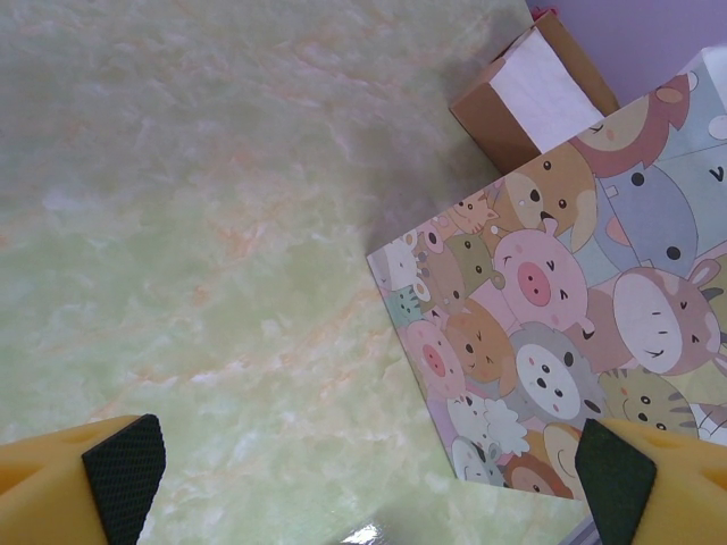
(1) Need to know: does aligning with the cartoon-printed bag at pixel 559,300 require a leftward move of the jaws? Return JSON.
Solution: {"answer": false}
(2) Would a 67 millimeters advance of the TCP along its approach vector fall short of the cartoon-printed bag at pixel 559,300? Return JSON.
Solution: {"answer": true}
